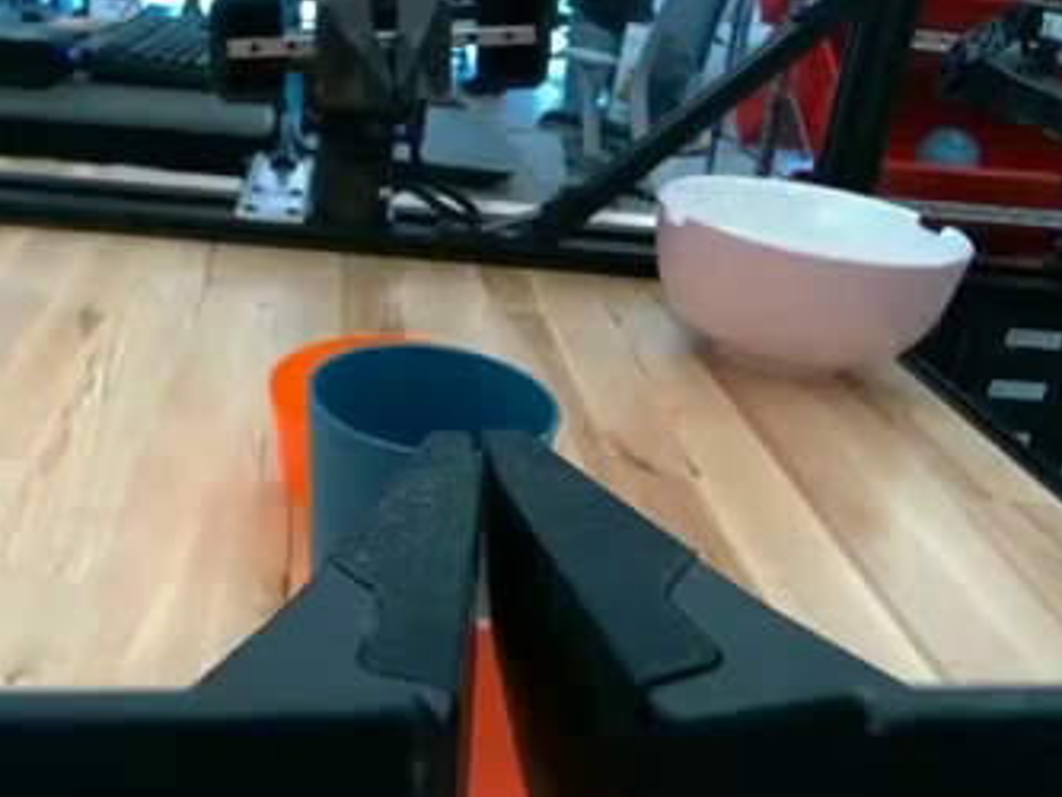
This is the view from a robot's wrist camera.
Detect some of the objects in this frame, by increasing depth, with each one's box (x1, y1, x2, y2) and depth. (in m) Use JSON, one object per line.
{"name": "blue cup", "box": [309, 344, 561, 564], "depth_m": 0.356}
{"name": "orange cup", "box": [268, 335, 415, 507], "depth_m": 0.471}
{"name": "white bowl", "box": [657, 175, 973, 373], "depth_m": 0.568}

